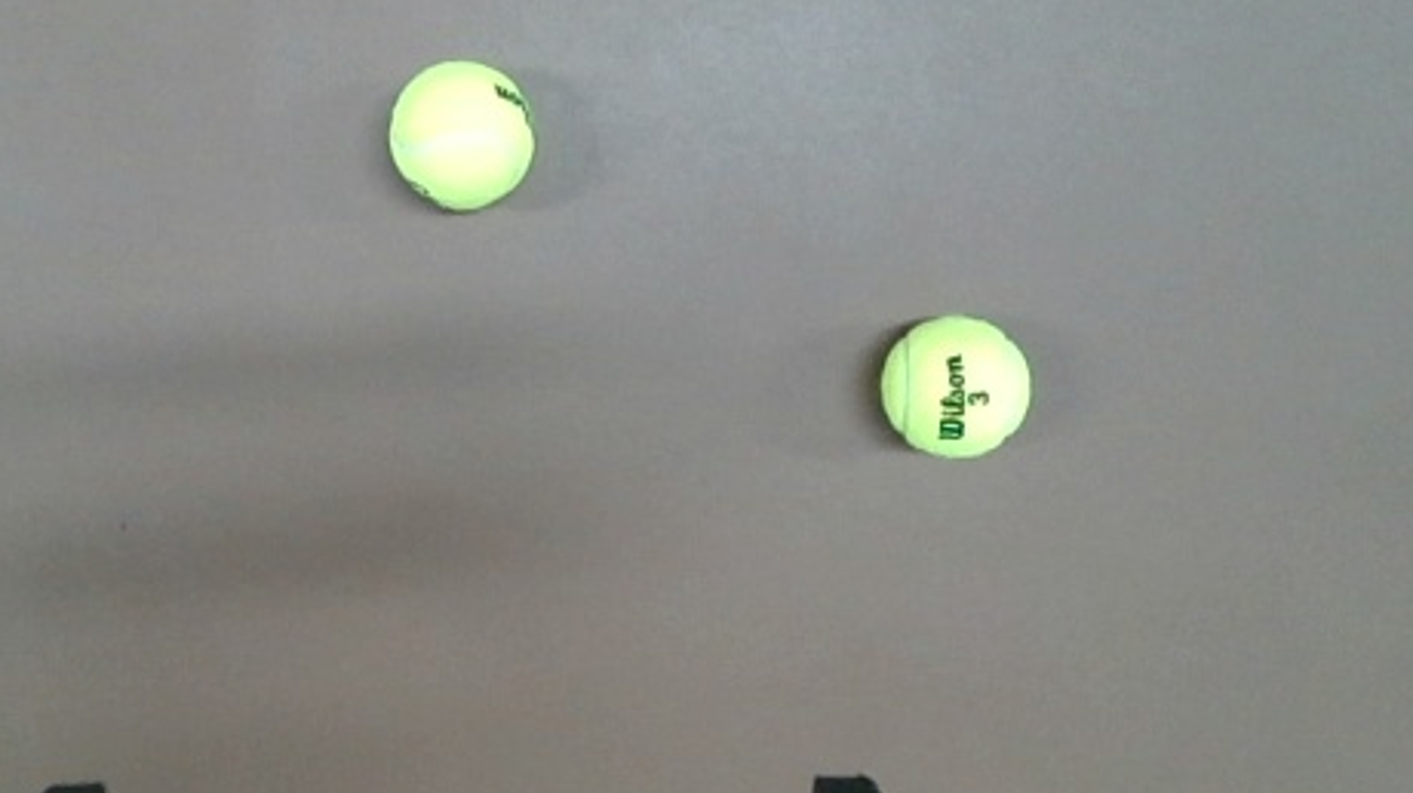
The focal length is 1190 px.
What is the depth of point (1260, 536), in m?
0.618
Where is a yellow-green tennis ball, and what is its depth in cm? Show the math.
Location: (462, 139)
Edge pixels: (462, 63), (462, 210)
Span in the image = 210 − 63 = 147 px
Actual span ≈ 6.7 cm
Depth = focal length × actual span ÷ span in the image = 1190 × 6.7 ÷ 147 = 54.2 cm
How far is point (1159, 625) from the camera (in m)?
0.627
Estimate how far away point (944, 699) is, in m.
0.638
